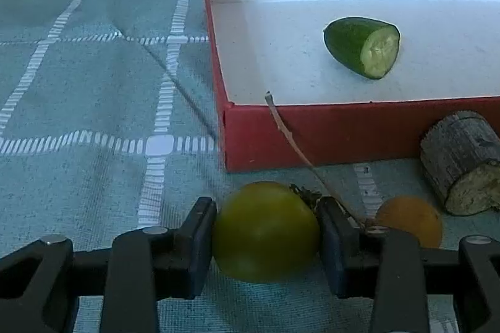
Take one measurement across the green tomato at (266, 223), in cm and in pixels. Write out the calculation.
Physical span ≈ 3.1 cm
Opposite edges: (266, 181), (266, 283)
Apparent span = 283 - 181 = 102 px
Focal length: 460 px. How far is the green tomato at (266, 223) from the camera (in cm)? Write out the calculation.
Distance from the camera = focal length × physical span / apparent span = 460 × 3.1 / 102 = 14.0 cm
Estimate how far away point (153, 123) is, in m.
0.219
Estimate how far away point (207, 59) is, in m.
0.271
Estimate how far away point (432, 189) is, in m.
0.189
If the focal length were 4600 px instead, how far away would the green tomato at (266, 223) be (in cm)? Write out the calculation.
Distance from the camera = focal length × physical span / apparent span = 4600 × 3.1 / 102 = 139.8 cm
